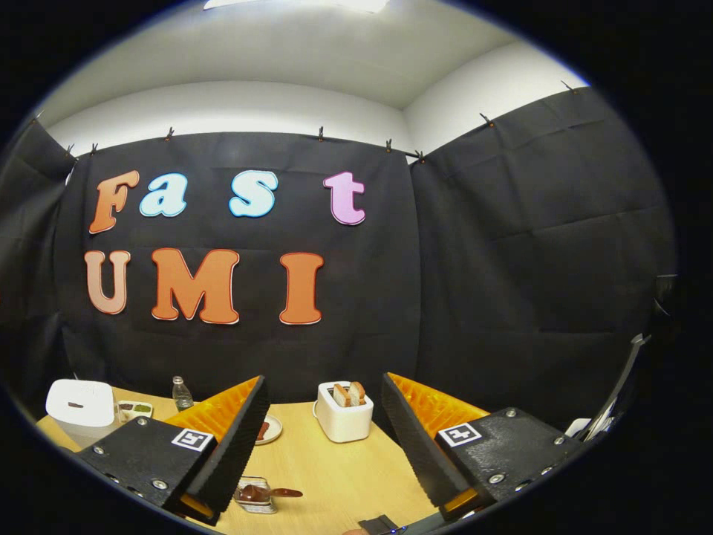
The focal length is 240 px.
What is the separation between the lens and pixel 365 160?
3.667 ft

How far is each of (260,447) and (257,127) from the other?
164.5 cm

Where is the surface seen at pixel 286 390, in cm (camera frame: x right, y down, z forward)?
(-26.9, 57.0, 81.7)

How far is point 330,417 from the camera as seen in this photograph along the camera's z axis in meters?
0.50

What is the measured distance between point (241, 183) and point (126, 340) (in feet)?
2.95

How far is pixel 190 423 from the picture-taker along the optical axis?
6.7 centimetres

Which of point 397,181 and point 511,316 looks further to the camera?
point 397,181

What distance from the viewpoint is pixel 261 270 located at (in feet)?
2.74

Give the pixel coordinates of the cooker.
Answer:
(79, 400)

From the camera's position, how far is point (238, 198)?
816mm

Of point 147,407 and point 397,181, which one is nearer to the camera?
point 147,407

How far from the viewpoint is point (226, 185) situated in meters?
0.80

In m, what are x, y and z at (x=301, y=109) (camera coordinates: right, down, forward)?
(-0.314, -1.196, 1.217)

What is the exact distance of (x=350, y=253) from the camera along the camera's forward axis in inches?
39.18

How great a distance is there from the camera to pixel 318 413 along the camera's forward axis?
0.61m

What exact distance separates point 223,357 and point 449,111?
2137 mm

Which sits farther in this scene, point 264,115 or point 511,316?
point 264,115

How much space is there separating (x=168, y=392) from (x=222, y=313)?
1.655ft
